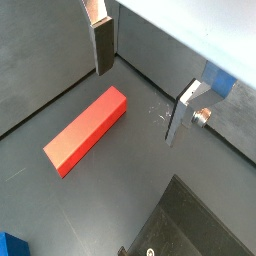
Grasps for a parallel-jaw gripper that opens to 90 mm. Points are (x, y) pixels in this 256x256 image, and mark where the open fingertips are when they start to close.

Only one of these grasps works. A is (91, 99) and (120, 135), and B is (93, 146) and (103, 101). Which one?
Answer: A

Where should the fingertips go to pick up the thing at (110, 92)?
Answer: [[87, 106], [112, 140]]

